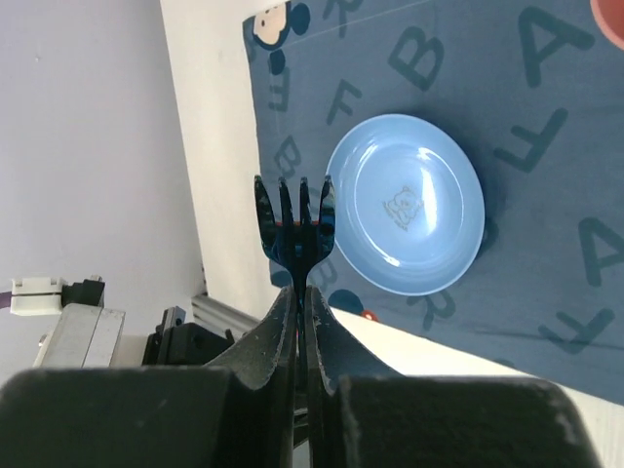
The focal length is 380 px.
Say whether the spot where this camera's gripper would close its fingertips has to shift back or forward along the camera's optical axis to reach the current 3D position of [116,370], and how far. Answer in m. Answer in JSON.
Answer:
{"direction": "back", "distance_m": 0.116}

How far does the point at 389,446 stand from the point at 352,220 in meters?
0.459

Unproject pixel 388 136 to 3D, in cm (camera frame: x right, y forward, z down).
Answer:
(8.3, 41.2, -10.8)

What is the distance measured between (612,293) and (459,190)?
154 mm

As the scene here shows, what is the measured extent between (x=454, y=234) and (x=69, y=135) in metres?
0.662

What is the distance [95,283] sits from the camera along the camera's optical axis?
17.2 cm

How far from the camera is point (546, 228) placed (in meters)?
0.336

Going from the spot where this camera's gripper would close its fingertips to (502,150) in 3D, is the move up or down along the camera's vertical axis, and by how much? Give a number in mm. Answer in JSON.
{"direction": "up", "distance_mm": 99}

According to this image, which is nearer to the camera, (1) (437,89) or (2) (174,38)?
(1) (437,89)

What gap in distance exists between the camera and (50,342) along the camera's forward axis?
15.1cm

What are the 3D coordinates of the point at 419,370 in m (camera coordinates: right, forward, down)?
(0.137, 0.483, 0.169)

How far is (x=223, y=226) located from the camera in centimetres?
72.1

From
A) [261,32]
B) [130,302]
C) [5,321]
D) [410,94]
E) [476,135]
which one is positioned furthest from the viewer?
[130,302]

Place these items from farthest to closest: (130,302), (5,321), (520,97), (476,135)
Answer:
(130,302), (5,321), (476,135), (520,97)

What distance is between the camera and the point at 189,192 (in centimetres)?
84.8

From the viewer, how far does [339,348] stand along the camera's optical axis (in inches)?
3.37

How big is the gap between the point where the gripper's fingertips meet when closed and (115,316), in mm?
91

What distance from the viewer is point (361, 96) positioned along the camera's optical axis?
0.434 m

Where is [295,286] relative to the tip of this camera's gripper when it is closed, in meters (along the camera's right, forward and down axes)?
(-0.002, -0.013, -0.003)

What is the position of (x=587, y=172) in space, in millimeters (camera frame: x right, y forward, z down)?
(223, 305, -53)

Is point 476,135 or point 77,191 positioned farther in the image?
point 77,191

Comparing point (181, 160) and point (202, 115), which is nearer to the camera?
point (202, 115)

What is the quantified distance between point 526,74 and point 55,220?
0.738 metres

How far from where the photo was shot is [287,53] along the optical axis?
49.6cm

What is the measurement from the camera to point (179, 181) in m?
0.830

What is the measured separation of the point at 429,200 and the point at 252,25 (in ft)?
1.151

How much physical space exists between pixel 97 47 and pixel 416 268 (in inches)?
26.51
